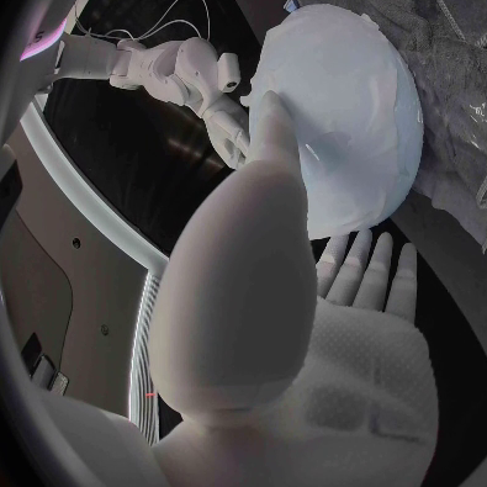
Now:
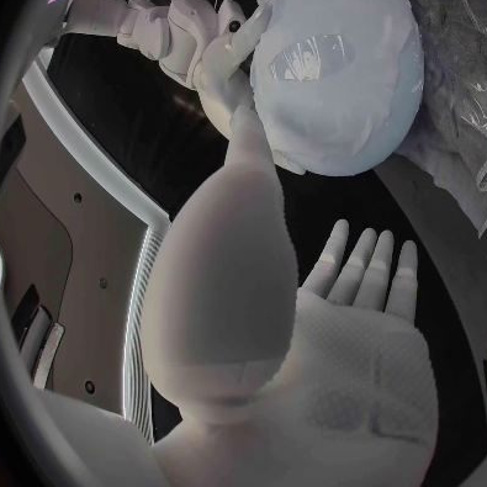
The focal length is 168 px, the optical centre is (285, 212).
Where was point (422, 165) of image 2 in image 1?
[418, 189]
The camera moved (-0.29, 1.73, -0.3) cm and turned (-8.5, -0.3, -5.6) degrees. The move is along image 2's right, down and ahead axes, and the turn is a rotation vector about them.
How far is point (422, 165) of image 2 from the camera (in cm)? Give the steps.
Same point in image 1: (418, 189)
Lens distortion: too large to triangulate
Estimated depth ~ 18.5 cm
